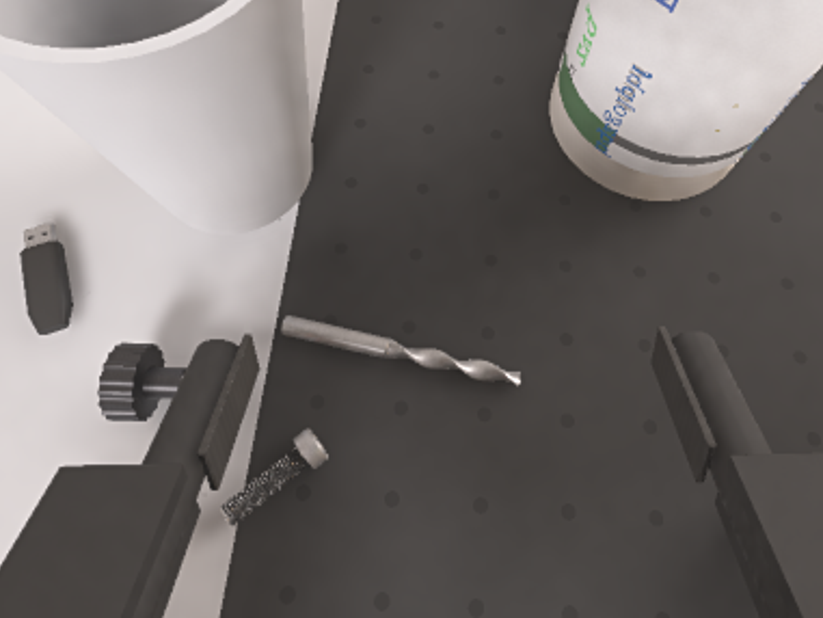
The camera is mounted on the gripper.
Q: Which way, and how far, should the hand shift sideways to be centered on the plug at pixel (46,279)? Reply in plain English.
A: Best guess: 112 millimeters to the left.
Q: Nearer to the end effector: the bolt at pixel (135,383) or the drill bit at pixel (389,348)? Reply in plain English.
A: Pretty sure it's the drill bit.
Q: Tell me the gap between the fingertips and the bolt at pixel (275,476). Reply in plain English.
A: roughly 56 millimeters
